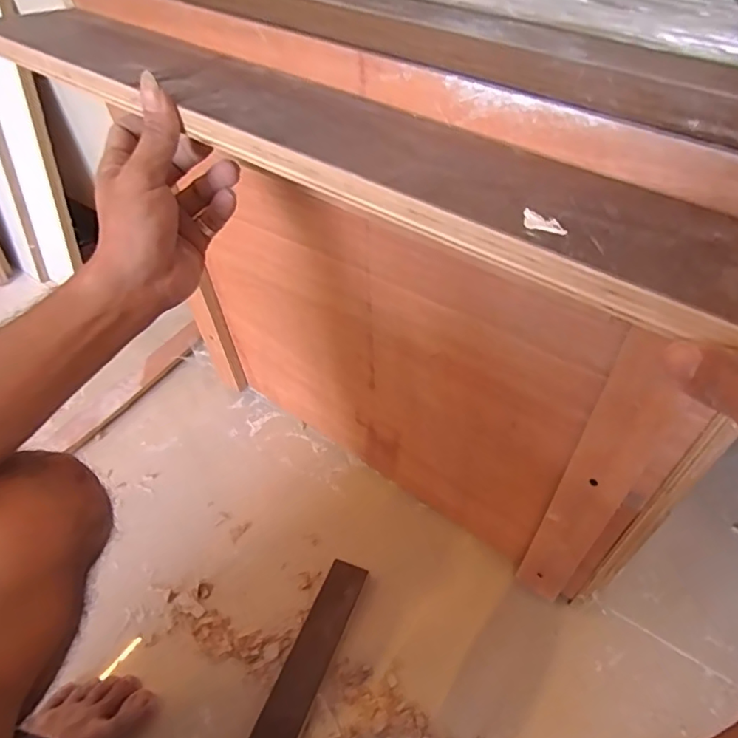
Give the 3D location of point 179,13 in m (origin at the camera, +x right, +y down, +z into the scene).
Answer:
(-0.154, -0.290, 0.452)

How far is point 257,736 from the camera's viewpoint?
540mm

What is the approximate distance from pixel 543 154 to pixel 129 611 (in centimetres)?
69.7

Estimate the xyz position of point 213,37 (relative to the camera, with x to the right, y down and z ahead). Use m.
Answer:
(-0.124, -0.266, 0.441)

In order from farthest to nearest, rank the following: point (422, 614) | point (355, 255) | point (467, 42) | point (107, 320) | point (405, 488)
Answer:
point (405, 488), point (422, 614), point (355, 255), point (107, 320), point (467, 42)

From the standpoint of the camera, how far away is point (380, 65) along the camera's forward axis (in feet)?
1.16

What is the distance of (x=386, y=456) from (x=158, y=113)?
486mm

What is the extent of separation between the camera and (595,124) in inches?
11.13

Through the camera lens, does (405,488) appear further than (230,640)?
Yes

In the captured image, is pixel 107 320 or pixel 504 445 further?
pixel 504 445

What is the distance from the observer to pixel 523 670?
22.86 inches

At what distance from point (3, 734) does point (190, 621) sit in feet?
0.95

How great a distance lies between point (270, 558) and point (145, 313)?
0.44 m

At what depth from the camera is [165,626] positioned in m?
0.64

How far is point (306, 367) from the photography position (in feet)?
2.32

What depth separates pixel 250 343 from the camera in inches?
30.84

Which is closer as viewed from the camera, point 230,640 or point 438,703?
point 438,703

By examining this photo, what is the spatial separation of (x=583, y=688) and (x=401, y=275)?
20.33 inches

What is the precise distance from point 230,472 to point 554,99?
0.68 m

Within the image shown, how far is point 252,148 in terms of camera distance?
0.33 m

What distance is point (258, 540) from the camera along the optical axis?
2.348 ft

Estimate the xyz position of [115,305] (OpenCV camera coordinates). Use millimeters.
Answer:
(-168, -41, 357)

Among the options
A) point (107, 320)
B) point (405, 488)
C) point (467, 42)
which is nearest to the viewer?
point (467, 42)
